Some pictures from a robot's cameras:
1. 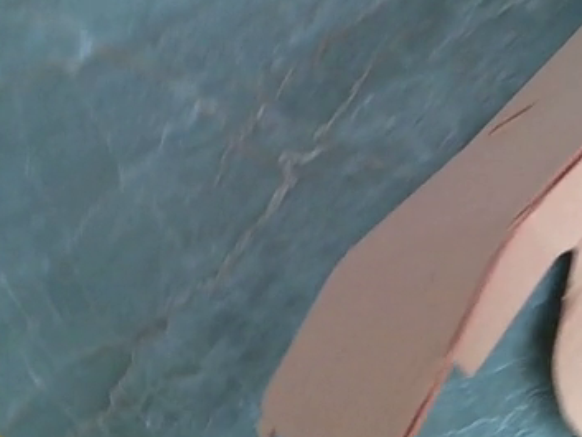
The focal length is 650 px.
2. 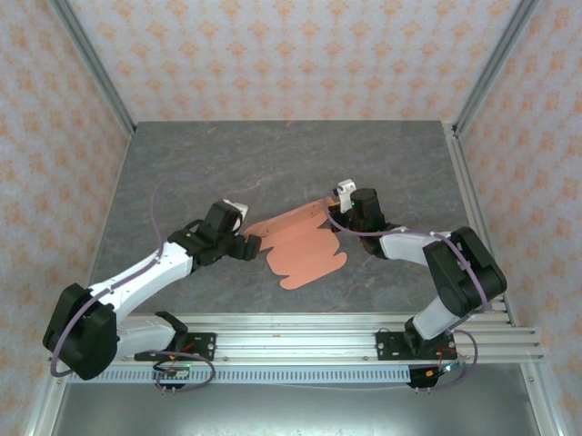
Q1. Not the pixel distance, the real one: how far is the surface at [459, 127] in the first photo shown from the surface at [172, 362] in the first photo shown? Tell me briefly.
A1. Around 103 millimeters.

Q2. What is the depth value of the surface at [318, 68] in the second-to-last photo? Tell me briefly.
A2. It's 187 millimeters away.

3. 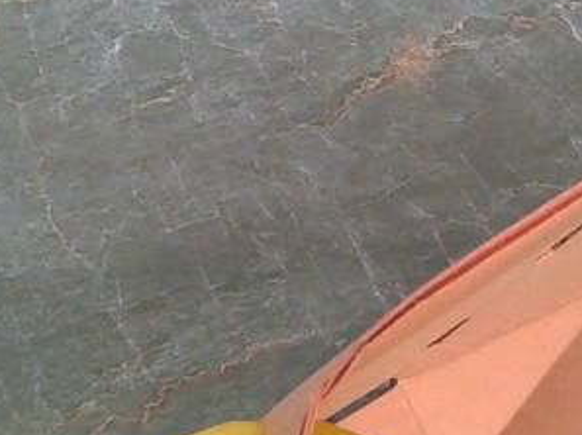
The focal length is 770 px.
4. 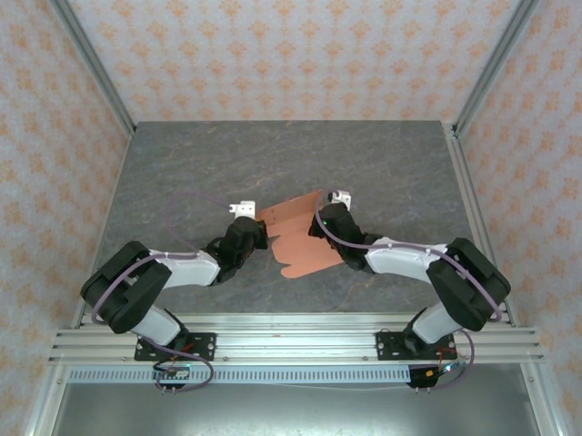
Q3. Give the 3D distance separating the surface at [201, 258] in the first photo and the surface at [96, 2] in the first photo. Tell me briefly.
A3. The distance is about 81 millimeters.

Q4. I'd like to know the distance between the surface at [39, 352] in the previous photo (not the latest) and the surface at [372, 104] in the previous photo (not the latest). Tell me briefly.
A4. approx 105 millimeters

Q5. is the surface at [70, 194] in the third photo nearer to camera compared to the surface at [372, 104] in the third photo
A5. Yes

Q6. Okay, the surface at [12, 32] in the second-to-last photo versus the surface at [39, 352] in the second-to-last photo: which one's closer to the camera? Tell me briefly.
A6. the surface at [39, 352] in the second-to-last photo

